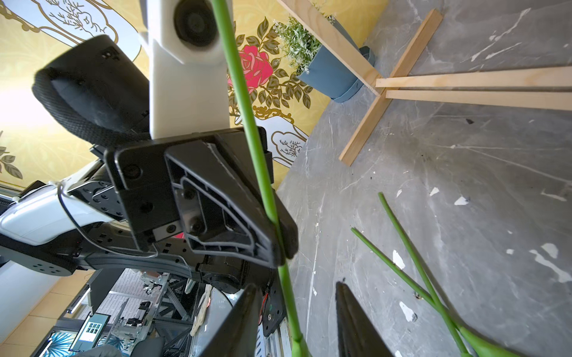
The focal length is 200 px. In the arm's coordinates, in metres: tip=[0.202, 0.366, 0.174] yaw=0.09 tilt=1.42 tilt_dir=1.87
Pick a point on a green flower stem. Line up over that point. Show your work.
Green flower stem: pixel (439, 308)
Where the gripper would land: (460, 348)
Error right in the image: about -0.002 m
Error up in the image: about 0.027 m
Image right, in the arm's axes = (cos(yaw), sin(yaw)) = (cos(0.09), sin(0.09)) = (0.996, 0.090)
Image up, in the arm's axes = (-sin(yaw), cos(yaw)) = (-0.090, 0.996)
Move = error right * image right + error up * image up = -0.002 * (0.996, 0.090) + 0.027 * (-0.090, 0.996) = (-0.004, 0.027) m
New position = tip + move = (0.202, 0.366) + (-0.004, 0.027) = (0.198, 0.393) m
Distance to move = sqrt((-0.004)^2 + 0.027^2) = 0.027 m
Lined up already (within 0.02 m)? 0.027 >= 0.02, so no
